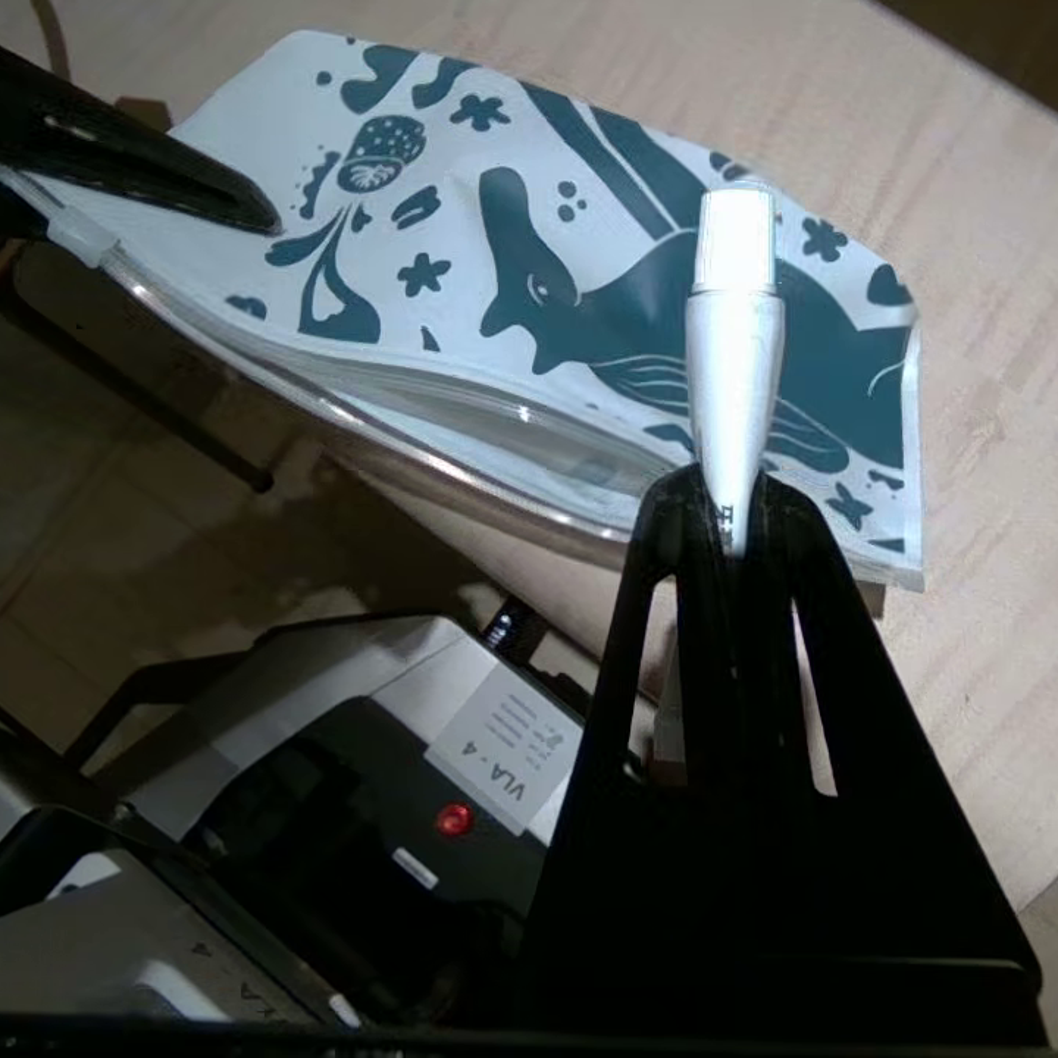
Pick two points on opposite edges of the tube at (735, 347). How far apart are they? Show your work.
True span ≈ 4.5 cm
Edge pixels: (735, 187), (735, 554)
Span in the image = 554 - 187 = 367 px
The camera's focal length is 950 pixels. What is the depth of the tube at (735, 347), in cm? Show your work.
Depth = focal length × true span / span in the image = 950 × 4.5 / 367 = 11.6 cm
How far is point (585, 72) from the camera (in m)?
0.29
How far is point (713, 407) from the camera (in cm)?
11.3
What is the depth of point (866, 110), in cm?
29.0
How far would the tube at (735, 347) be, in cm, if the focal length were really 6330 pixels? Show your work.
Depth = focal length × true span / span in the image = 6330 × 4.5 / 367 = 77.6 cm
